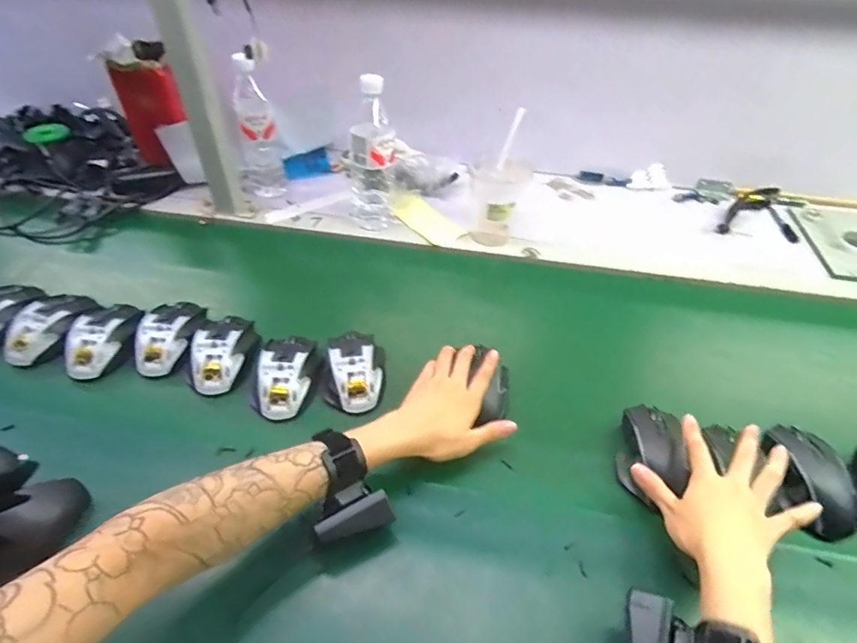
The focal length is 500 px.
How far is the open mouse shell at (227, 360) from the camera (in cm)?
61.5
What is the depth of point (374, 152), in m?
0.732
